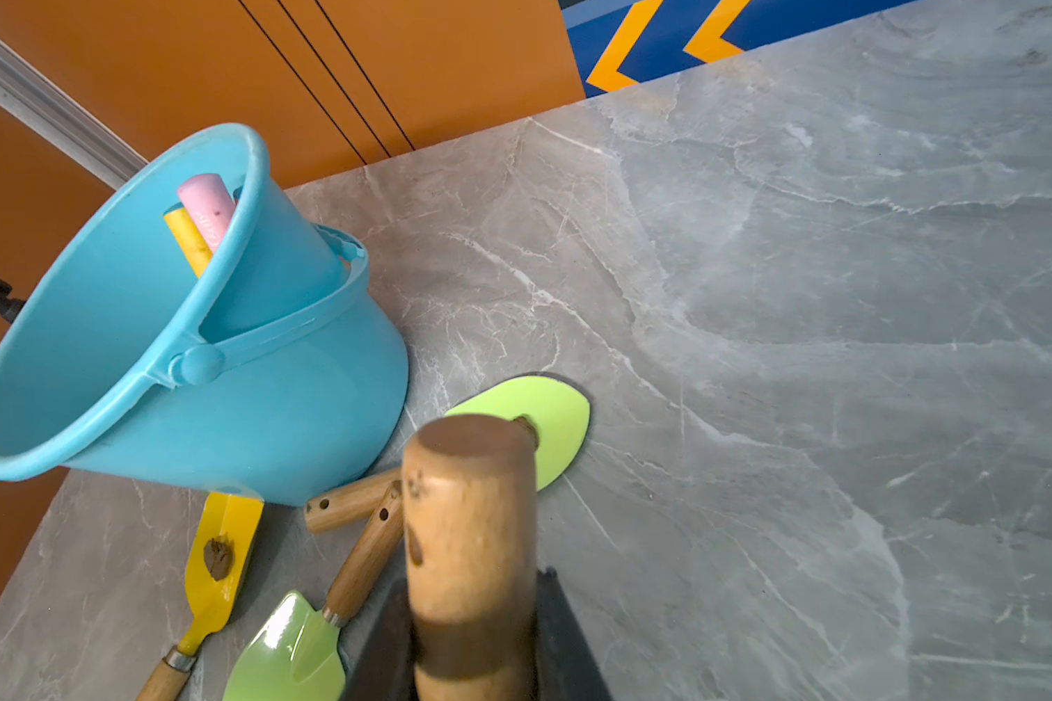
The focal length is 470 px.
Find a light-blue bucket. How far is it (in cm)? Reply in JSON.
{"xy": [165, 365], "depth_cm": 19.2}
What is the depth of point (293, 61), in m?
0.477
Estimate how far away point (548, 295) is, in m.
0.341
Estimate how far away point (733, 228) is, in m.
0.299
